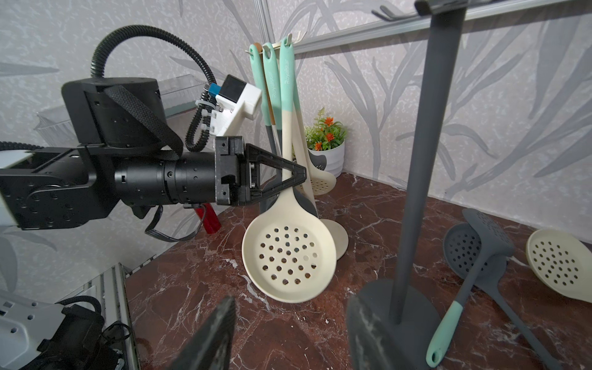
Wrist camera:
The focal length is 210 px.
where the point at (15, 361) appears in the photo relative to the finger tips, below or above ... Below.
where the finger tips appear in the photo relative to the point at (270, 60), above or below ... Below.
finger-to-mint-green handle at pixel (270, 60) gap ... 0.291 meters.
